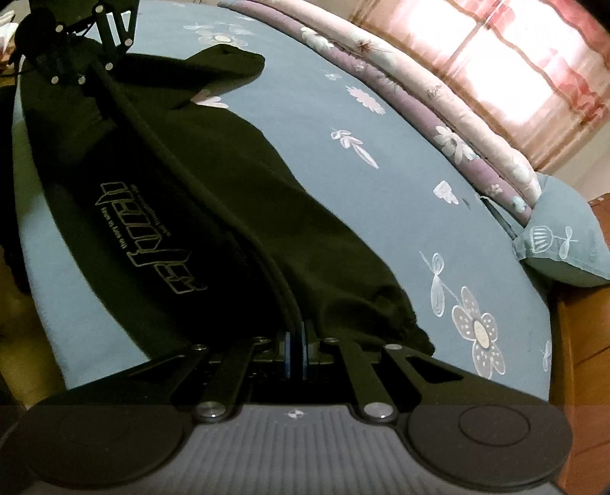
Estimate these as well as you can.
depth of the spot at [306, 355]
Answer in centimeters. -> 10.4
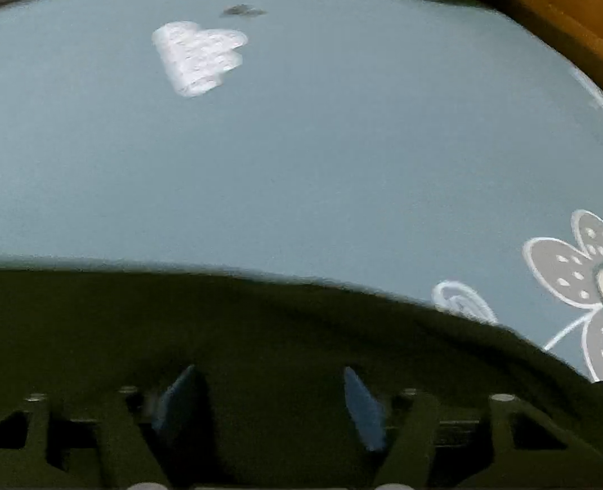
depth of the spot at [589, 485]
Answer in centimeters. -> 5.1
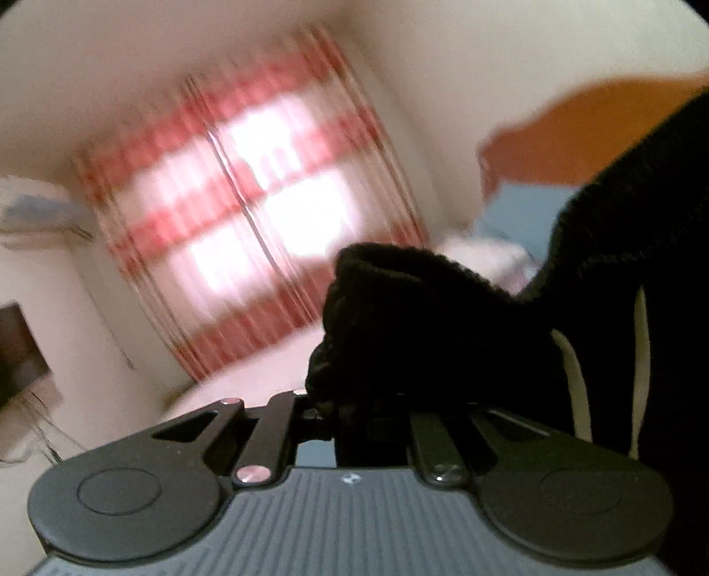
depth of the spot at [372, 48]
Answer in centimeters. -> 204.7
